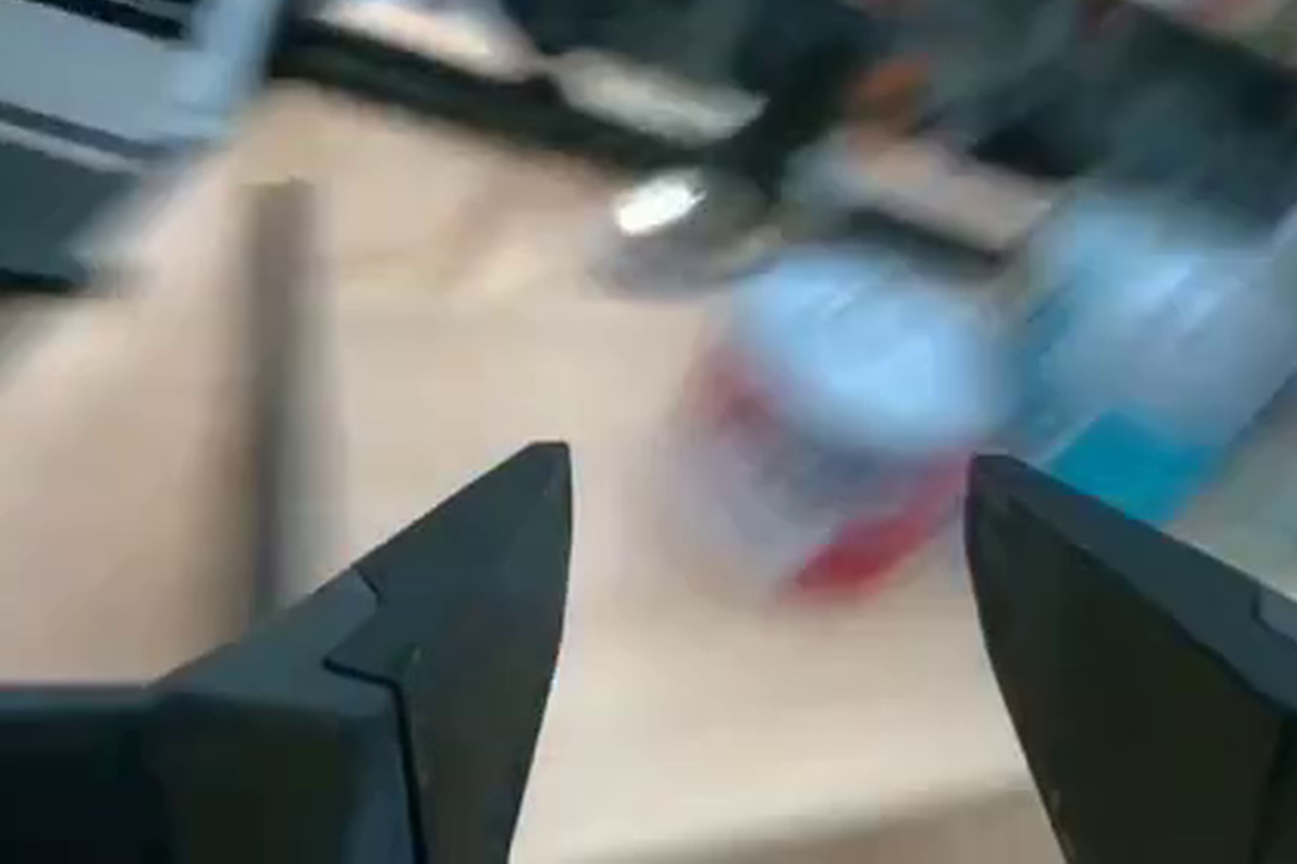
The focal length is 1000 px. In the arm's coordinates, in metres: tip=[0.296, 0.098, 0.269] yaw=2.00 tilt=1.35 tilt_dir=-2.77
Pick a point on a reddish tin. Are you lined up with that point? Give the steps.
Reddish tin: at (852, 450)
Spot straight below the gripper: below the image
Offset right in the image: about 0.052 m
Offset up in the image: about 0.106 m
Image right, in the arm's axes = (cos(yaw), sin(yaw)) = (cos(2.00), sin(2.00)) = (-0.416, 0.909)
Image up, in the arm's axes = (-sin(yaw), cos(yaw)) = (-0.909, -0.416)
Move = offset right * image right + offset up * image up = 0.052 * (-0.416, 0.909) + 0.106 * (-0.909, -0.416) = (-0.118, 0.003) m
Goal = tip + move = (0.296, 0.098) + (-0.118, 0.003) = (0.178, 0.101) m
Distance to move = sqrt((-0.118)^2 + 0.003^2) = 0.118 m
Lined up (within 0.02 m)? 0.118 >= 0.02, so no
